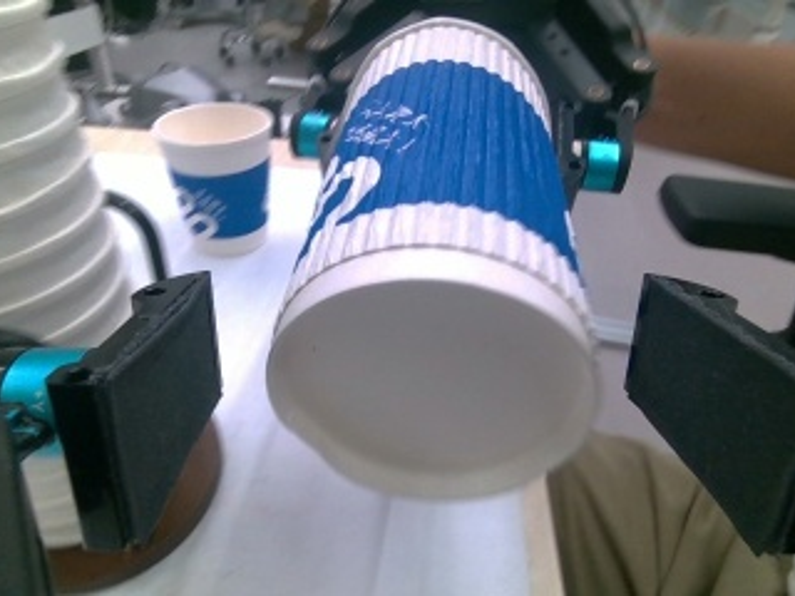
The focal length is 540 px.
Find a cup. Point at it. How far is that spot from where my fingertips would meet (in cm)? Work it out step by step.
Where the fingertips would meet: pixel (421, 333), depth ≈ 11.4 cm
Cup: pixel (204, 122), depth ≈ 39.6 cm
Ahead = object depth - fingertip depth = 39.6 - 11.4 = 28.2 cm
Right of the fingertips ≈ -13.5 cm
Down from the fingertips ≈ -13.6 cm
Distance = sqrt(ahead^2 + right^2 + down^2) = sqrt(28.2^2 + (-13.5)^2 + (-13.6)^2) = 34.1 cm
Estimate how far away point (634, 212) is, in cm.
166.1
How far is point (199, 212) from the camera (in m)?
0.373
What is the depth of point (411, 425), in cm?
10.4
